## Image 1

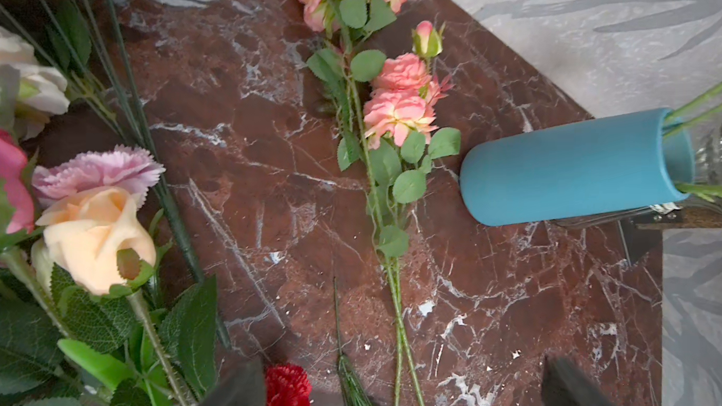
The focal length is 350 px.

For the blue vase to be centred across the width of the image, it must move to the left.
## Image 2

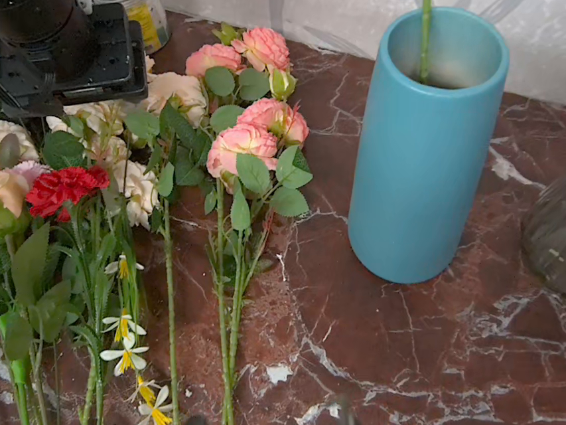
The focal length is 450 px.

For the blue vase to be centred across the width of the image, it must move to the left.
